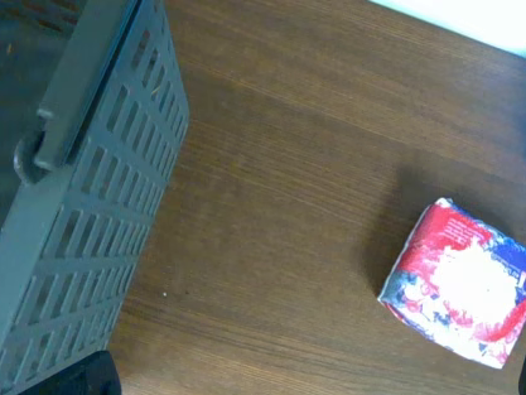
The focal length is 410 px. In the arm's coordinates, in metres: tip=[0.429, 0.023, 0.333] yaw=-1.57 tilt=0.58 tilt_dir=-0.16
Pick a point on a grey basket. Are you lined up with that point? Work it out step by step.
Grey basket: pixel (53, 99)
Spot straight below the gripper: (289, 296)
Error right in the image ≈ -0.104 m
Error up in the image ≈ 0.095 m
Image right, in the arm's axes = (cos(yaw), sin(yaw)) = (cos(-1.57), sin(-1.57)) = (0.001, -1.000)
Image up, in the arm's axes = (-sin(yaw), cos(yaw)) = (1.000, 0.001)
Move = error right × image right + error up × image up = -0.104 × (0.001, -1.000) + 0.095 × (1.000, 0.001) = (0.095, 0.104) m
New position = tip + move = (0.429, 0.023) + (0.095, 0.104) = (0.524, 0.127) m
Length of the move = √(0.095² + 0.104²) = 0.141 m
Lined up (within 0.02 m)? 0.141 ≥ 0.02, so no
